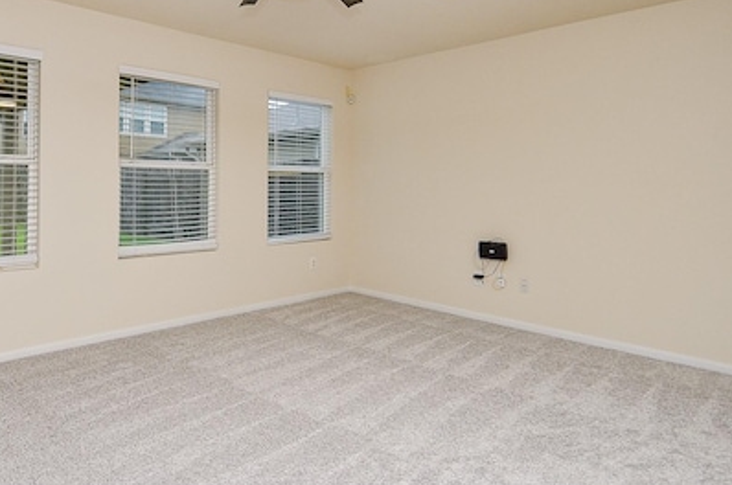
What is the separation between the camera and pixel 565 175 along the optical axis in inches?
170

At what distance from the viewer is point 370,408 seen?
2938mm

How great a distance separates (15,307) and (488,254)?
3.74 metres

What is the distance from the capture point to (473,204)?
16.1 ft

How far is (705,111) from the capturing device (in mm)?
3652

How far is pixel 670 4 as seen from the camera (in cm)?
370

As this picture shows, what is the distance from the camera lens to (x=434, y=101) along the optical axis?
16.6ft

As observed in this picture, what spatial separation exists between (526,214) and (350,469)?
9.58 ft

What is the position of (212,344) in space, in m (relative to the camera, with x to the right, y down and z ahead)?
(-1.17, 0.75, 3.90)

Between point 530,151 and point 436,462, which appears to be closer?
point 436,462

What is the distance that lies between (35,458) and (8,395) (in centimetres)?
82

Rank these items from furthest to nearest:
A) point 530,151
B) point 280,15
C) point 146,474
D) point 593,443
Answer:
point 530,151 > point 280,15 > point 593,443 > point 146,474

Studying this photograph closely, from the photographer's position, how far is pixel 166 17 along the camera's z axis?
375 centimetres

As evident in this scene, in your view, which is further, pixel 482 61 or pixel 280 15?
pixel 482 61

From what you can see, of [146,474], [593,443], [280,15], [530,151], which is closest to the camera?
[146,474]

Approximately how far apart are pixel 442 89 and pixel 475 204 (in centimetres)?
117

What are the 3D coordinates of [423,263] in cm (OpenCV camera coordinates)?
(55, 19, 531)

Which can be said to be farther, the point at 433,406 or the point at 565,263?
the point at 565,263

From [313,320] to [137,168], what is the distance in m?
2.00

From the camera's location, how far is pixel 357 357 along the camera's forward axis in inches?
148

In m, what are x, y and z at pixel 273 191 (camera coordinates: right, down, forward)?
(-0.96, -0.53, 5.16)

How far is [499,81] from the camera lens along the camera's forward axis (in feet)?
15.1

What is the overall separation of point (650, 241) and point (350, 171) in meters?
3.01
